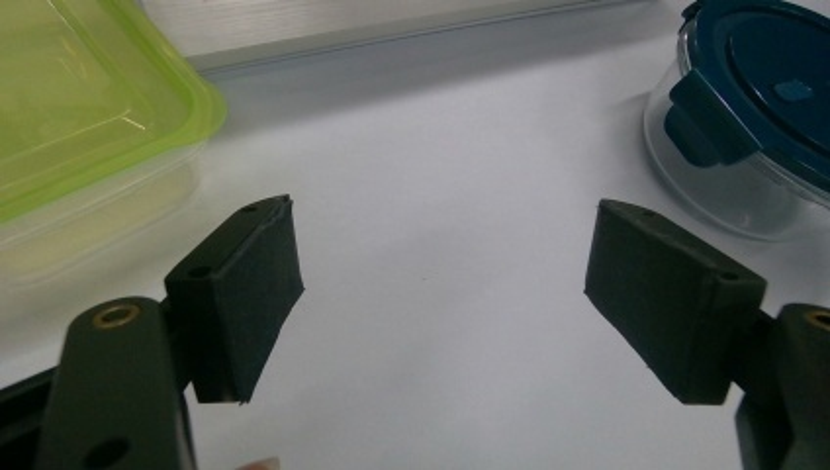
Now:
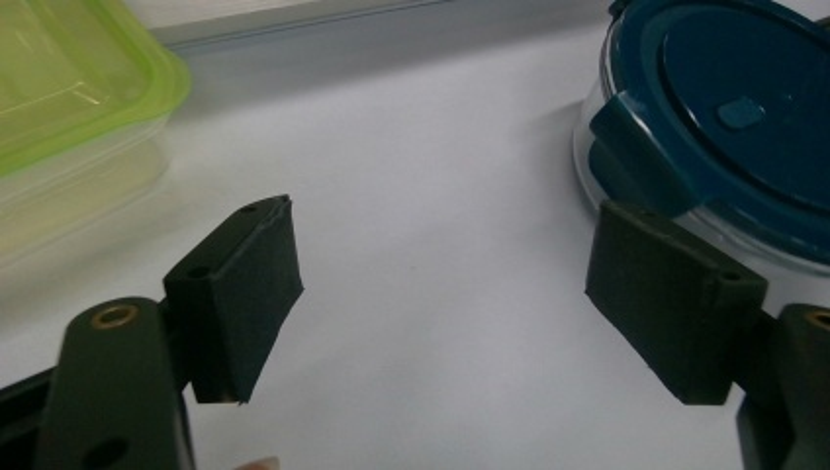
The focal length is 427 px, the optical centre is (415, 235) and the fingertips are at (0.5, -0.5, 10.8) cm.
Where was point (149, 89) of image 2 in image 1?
[190, 116]
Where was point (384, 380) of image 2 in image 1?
[385, 386]
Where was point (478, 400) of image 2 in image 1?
[479, 404]
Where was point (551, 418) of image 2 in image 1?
[550, 421]
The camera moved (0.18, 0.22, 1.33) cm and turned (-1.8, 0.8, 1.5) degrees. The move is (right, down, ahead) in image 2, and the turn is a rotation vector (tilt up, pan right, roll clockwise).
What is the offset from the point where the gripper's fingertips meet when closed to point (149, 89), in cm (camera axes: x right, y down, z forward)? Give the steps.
Same point in image 1: (190, 116)
Lens distortion: small
With the camera's turn undone = (190, 116) rotated by (1.8, -0.8, -1.5) degrees = (177, 107)
Shift in x = 177 - 149 = 28 px
Pixels from centre = 177 - 415 = -238 px
Depth = (focal length * move right - pixels from centre * move ahead) / shift = (427 * 0.18 - (-238) * 1.33) / 28 = (76.86 - (-316.54)) / 28 = 393.4 / 28 = 14.0 cm
Right of the camera = (x - centre x) * depth / focal length = (149 - 415) * 14.0 / 427 = -8.7 cm
Down from the camera = (y - centre y) * depth / focal length = (89 - 235) * 14.0 / 427 = -4.8 cm
Offset = (right, down, depth) - fingertips = (-8.7, -4.8, 14.0) - (0.5, -0.5, 10.8) = (-9.2, -4.3, 3.2) cm
Would the fingertips close on that exact spot? no
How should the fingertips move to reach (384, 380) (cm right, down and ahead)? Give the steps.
Same point in image 1: (385, 386)
Lens distortion: small
With the camera's turn undone = (385, 386) rotated by (1.8, -0.8, -1.5) degrees = (383, 372)
Shift in y = 372 - 380 = -8 px, too small to triangulate
Depth by eye ≈ 15.9 cm
Right of the camera = (x - centre x) * depth / focal length = (384 - 415) * 15.9 / 427 = -1.2 cm
Down from the camera = (y - centre y) * depth / focal length = (380 - 235) * 15.9 / 427 = 5.4 cm
Offset = (right, down, depth) - fingertips = (-1.2, 5.4, 15.9) - (0.5, -0.5, 10.8) = (-1.7, 5.9, 5.1) cm
Would the fingertips close on that exact spot? no
